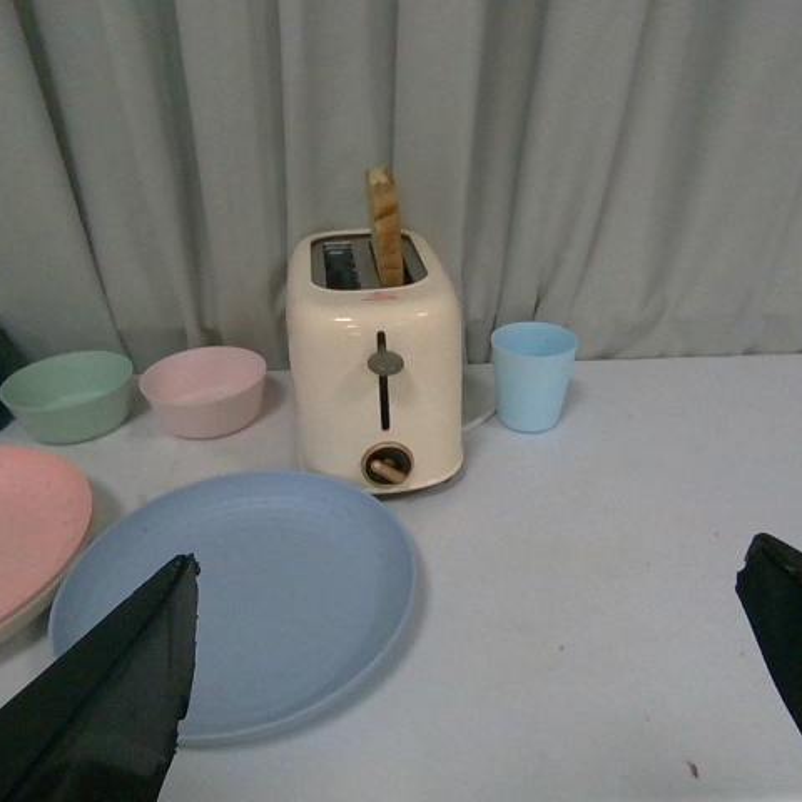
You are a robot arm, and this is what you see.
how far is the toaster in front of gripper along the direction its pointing Approx. 345 millimeters.
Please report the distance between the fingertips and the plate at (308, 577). 375 millimeters.
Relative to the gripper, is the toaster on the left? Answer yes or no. Yes
